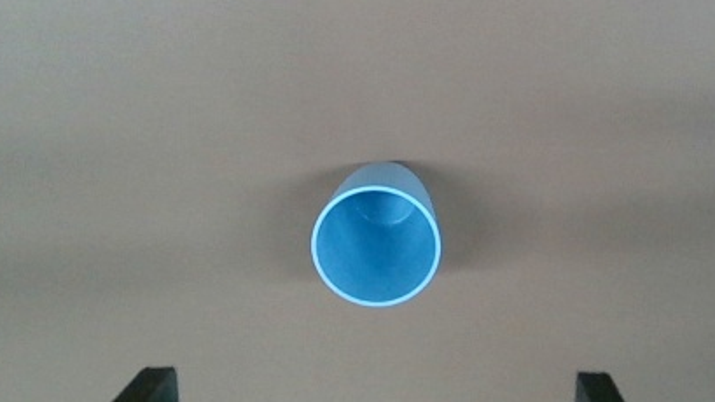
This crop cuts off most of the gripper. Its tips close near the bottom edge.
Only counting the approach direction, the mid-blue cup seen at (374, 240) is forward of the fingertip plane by 32.8 centimeters.
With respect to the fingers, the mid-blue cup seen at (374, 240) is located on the left.
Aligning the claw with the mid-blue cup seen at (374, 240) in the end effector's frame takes 2.4 centimeters to the left and 5.0 centimeters down.
